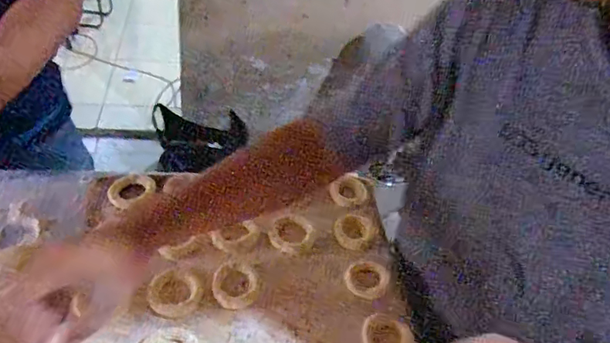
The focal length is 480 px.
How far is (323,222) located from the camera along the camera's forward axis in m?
0.679

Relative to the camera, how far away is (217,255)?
2.075 feet

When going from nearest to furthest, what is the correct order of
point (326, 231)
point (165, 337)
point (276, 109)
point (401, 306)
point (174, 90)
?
point (165, 337), point (401, 306), point (326, 231), point (276, 109), point (174, 90)

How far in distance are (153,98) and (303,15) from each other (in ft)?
2.932

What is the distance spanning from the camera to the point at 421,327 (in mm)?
581

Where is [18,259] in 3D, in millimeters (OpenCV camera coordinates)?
(-365, 112, 618)

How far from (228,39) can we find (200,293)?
1.384m

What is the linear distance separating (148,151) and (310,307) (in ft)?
5.870

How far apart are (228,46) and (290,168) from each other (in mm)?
1215

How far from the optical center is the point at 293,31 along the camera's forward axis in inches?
70.43

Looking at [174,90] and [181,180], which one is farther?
[174,90]

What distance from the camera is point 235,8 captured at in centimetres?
175.9

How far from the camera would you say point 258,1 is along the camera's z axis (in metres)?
1.742

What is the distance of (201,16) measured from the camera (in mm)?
1779

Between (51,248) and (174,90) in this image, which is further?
(174,90)

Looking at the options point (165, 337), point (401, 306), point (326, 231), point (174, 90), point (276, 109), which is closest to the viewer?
point (165, 337)

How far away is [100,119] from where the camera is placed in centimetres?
221.3

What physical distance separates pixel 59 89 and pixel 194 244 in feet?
1.279

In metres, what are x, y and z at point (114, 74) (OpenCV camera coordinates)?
(-1.010, -0.514, 2.571)

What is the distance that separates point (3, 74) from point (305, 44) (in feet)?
4.093

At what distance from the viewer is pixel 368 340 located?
1.863 feet

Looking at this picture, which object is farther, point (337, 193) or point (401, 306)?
point (337, 193)

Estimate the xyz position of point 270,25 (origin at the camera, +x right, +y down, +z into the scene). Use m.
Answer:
(-0.126, -0.537, 1.777)
